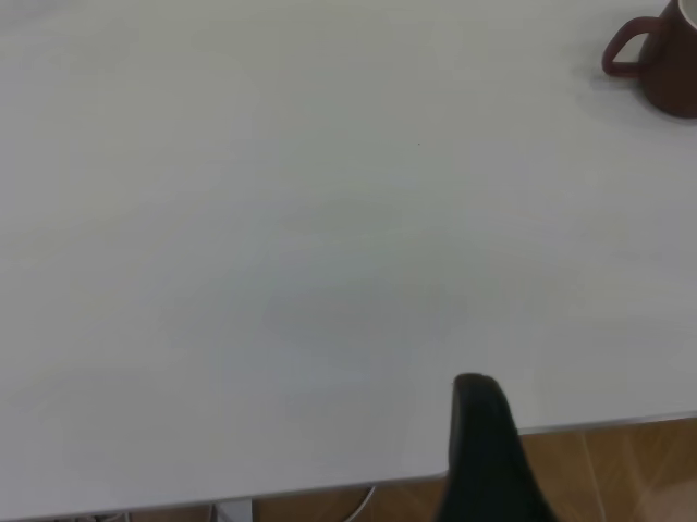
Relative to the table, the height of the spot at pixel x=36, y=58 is 0.0 cm.
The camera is 43.7 cm above the table.
